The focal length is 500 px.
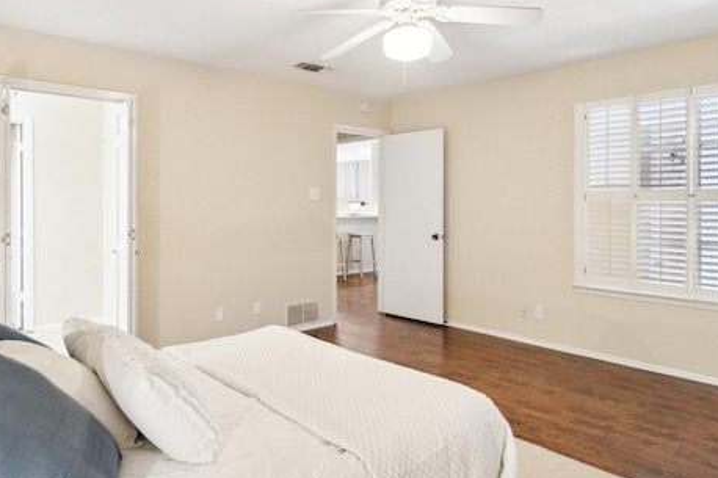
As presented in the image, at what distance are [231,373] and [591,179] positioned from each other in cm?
364

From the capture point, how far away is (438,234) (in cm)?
543

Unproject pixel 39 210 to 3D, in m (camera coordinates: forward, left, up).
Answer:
(4.58, 3.13, 0.28)

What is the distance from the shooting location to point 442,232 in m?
5.43

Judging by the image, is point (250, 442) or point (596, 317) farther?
point (596, 317)

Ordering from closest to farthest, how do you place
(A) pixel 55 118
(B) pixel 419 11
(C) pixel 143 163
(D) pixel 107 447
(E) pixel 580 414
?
(D) pixel 107 447, (B) pixel 419 11, (E) pixel 580 414, (C) pixel 143 163, (A) pixel 55 118

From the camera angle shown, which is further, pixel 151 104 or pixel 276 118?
pixel 276 118

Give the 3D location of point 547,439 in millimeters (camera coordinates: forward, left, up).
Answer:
(2921, -1031, -1107)

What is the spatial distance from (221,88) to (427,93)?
2.33 metres

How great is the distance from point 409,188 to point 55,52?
3.68 meters

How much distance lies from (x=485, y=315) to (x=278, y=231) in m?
2.26

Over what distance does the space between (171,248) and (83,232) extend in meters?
1.53

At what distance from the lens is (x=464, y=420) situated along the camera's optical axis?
1.71 metres

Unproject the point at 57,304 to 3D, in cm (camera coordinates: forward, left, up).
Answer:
(475, 304, -66)

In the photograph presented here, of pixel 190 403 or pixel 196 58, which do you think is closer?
pixel 190 403

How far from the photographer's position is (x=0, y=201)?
10.2ft

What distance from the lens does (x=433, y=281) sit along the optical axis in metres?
5.49

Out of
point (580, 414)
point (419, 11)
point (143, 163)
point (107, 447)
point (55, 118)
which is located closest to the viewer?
point (107, 447)

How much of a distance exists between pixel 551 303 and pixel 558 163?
126 cm

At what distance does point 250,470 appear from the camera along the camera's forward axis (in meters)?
1.31

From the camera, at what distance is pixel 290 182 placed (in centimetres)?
492

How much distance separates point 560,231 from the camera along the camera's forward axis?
4657 millimetres

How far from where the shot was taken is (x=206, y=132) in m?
4.23
